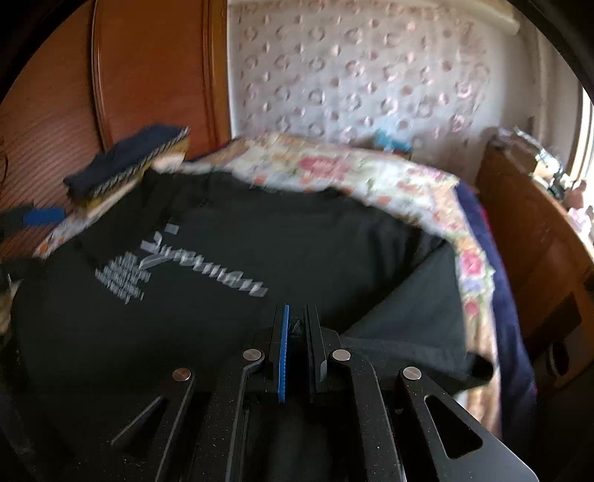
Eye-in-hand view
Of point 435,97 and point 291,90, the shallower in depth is point 435,97.
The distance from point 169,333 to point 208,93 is 135 cm.
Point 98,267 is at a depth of 18 cm.
